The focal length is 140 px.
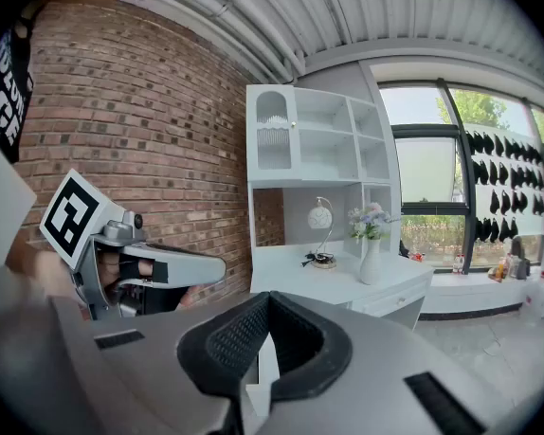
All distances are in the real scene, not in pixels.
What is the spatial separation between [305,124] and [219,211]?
96.1 cm

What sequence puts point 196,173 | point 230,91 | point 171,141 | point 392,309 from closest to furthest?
point 392,309 < point 171,141 < point 196,173 < point 230,91

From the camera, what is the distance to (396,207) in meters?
0.878

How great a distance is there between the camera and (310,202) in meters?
1.423

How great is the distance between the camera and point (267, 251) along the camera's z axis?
102.0cm

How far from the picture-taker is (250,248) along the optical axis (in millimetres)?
1151

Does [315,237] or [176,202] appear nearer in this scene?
[176,202]

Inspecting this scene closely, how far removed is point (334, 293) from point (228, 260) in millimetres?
705

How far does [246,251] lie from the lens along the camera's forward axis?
1.114m

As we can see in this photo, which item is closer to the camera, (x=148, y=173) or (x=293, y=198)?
(x=148, y=173)

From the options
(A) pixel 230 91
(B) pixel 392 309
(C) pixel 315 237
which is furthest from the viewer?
(C) pixel 315 237

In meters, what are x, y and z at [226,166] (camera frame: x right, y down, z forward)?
(-0.313, -0.360, 0.949)

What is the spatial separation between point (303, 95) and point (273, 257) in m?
1.195

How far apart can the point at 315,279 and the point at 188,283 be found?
655mm

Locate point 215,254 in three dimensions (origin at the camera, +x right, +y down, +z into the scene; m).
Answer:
(-0.360, 0.236, 0.862)

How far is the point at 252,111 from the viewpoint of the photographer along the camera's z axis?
0.747 metres

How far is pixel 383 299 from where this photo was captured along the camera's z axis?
1.590ft

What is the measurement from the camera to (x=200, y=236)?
30.58 inches

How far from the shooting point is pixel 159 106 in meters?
0.531

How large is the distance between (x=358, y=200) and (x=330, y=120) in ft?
2.406

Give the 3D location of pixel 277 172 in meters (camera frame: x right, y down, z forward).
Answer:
(0.029, -0.243, 0.764)

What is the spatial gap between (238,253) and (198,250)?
0.331 m
